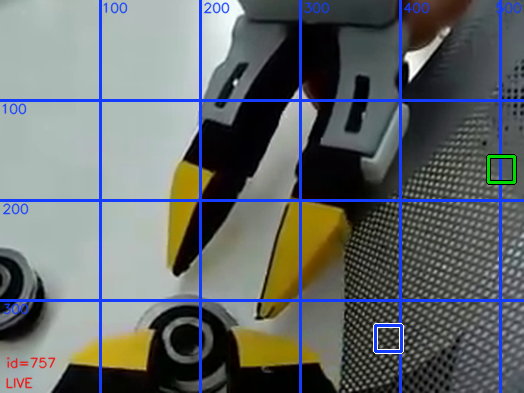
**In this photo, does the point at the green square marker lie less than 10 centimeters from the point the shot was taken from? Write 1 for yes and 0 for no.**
0

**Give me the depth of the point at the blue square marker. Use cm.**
15.8

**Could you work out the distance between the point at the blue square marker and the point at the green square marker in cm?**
9.8

